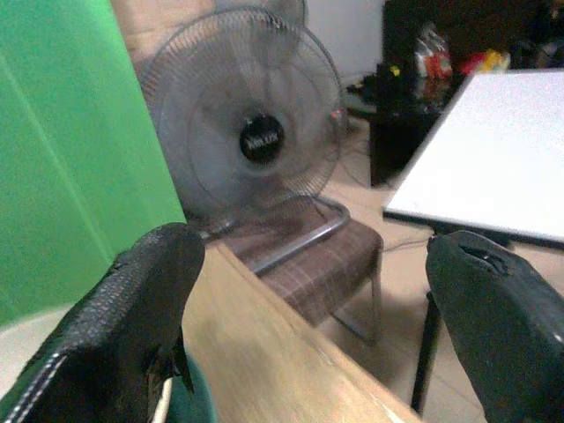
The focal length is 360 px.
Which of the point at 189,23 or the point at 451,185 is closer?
the point at 451,185

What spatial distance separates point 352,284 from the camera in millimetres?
840

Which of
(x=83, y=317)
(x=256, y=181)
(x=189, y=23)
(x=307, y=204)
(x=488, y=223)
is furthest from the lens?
(x=307, y=204)

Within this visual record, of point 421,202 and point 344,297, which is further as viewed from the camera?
point 344,297

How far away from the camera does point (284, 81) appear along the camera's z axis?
28.44 inches

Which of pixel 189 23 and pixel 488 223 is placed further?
pixel 189 23

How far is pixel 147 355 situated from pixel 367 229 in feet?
2.740

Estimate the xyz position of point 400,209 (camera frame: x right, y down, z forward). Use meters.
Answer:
(0.143, -0.002, 0.444)

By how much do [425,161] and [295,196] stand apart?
383mm

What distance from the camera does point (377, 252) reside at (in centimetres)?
86.8

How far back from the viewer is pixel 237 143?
69.2 cm

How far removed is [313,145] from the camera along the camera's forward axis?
81.3cm

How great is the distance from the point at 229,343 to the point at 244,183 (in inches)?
18.74

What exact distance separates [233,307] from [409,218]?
0.230 m

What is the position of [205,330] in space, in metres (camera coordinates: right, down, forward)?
(-0.070, 0.106, 0.319)

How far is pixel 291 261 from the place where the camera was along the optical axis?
0.799m

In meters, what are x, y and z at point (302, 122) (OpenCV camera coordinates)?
(0.038, -0.191, 0.774)

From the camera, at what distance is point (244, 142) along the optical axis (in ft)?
2.268

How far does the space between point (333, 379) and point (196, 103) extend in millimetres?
542

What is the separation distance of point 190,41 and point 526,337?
0.678 meters

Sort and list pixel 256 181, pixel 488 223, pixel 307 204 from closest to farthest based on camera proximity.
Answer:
1. pixel 488 223
2. pixel 256 181
3. pixel 307 204

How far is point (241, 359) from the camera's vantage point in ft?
0.940

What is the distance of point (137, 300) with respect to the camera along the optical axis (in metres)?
0.065
